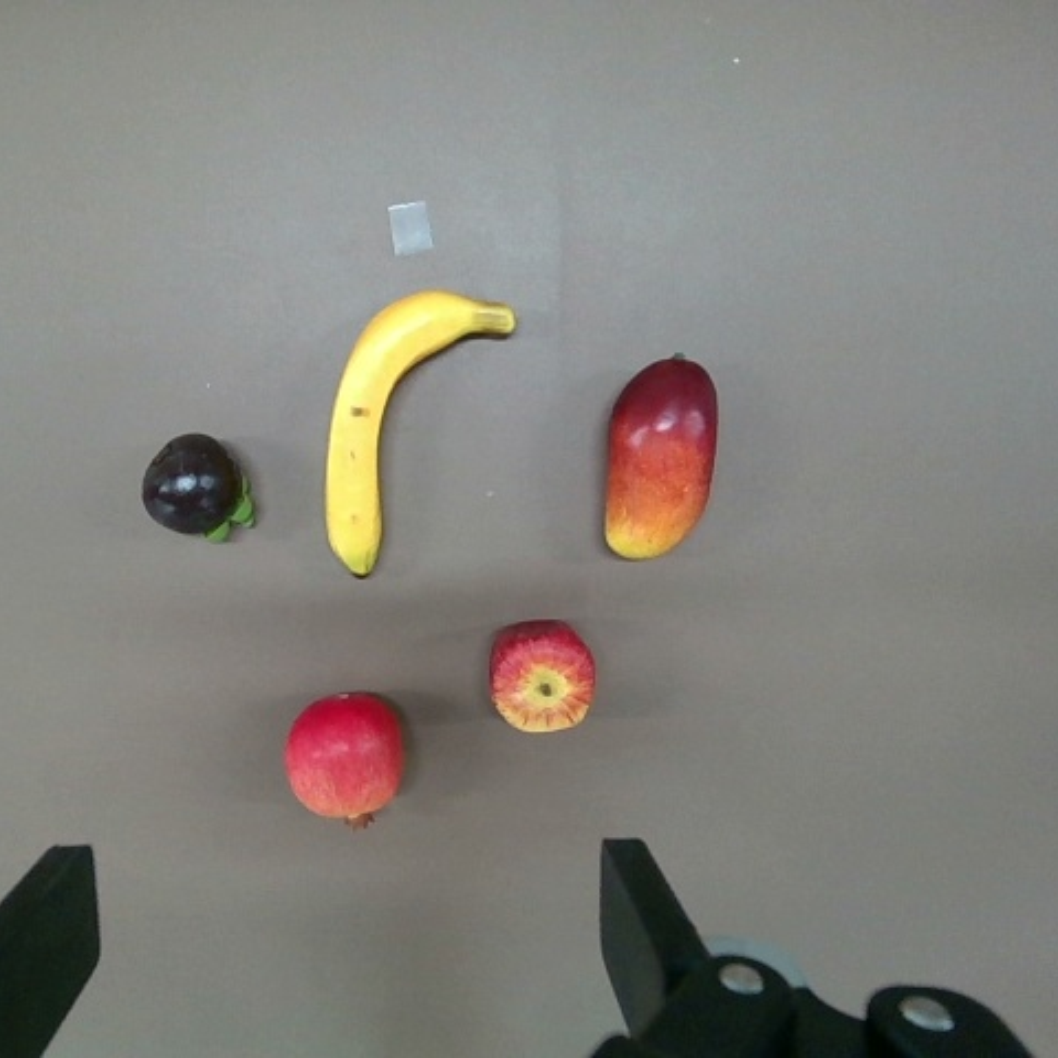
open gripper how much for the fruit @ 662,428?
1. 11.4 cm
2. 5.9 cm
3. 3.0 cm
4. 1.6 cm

2.

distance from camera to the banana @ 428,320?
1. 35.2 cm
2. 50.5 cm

2.

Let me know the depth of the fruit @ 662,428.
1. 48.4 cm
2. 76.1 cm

1.

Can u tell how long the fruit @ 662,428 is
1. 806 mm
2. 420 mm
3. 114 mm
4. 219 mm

3.

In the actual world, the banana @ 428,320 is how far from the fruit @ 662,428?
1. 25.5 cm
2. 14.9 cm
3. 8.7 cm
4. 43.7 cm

2.

